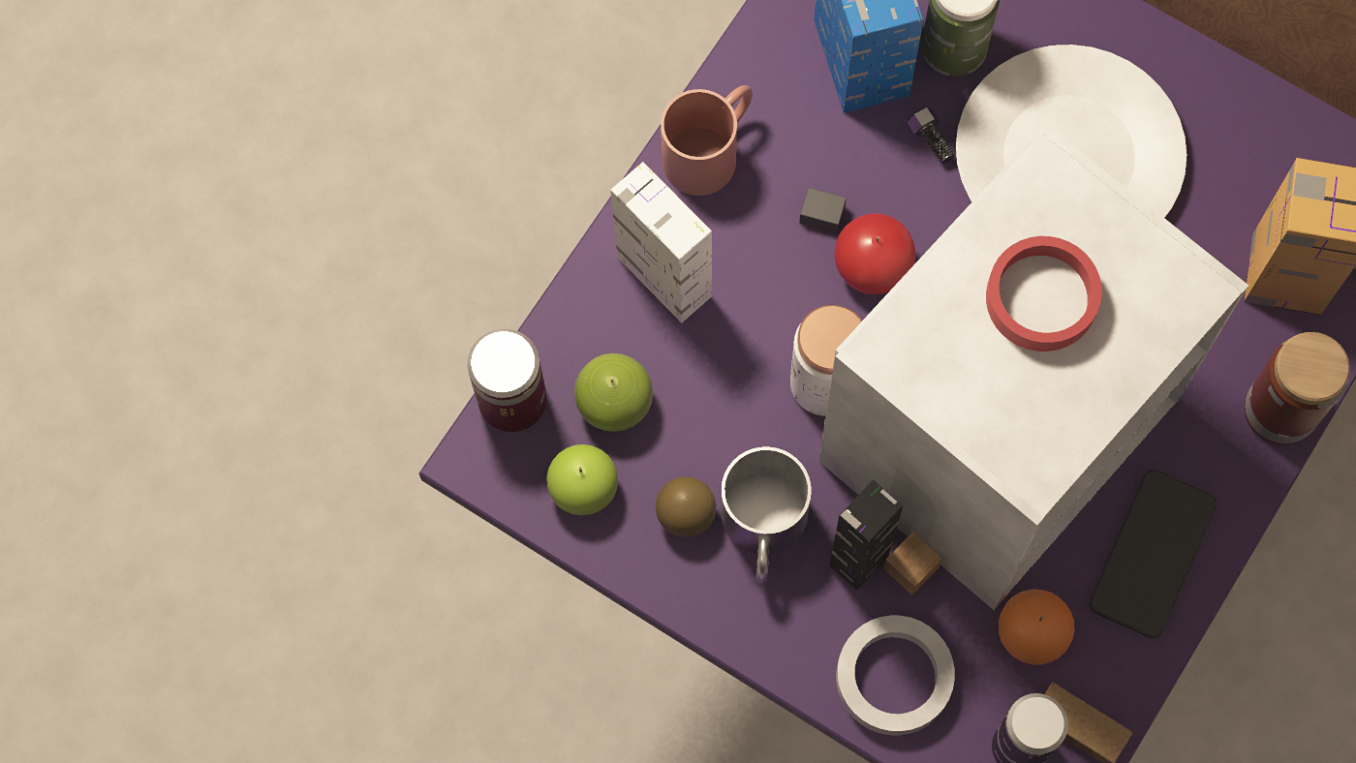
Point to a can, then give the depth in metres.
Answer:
(1031, 730), 2.218 metres

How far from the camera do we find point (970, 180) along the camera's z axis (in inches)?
98.23

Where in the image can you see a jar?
(1297, 388)

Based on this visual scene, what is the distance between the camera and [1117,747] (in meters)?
2.32

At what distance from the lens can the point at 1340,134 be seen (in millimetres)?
2523

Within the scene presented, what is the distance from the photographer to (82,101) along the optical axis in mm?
3466

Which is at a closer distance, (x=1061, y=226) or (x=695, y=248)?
(x=1061, y=226)

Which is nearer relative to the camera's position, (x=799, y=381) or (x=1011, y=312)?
(x=1011, y=312)

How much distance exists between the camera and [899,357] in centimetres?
211.7

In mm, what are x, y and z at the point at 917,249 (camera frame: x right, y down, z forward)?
(233, -129, 2493)

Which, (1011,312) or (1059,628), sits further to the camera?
(1059,628)

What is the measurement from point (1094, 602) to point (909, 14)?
0.57 meters

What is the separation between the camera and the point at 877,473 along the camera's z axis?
230.9cm

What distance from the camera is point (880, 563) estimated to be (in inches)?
94.01

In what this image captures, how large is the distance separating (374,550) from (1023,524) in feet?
4.46

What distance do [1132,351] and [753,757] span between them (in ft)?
4.00

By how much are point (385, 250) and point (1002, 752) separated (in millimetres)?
1394

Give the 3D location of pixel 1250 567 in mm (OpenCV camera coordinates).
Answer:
(729, 237, 3257)

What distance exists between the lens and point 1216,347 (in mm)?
2459
